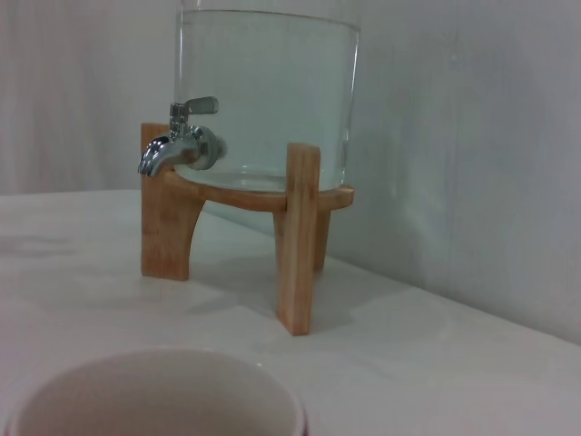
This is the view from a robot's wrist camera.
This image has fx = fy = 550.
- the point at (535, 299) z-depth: 479 mm
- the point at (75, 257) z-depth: 568 mm
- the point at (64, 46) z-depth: 1062 mm
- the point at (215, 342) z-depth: 402 mm
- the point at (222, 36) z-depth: 408 mm
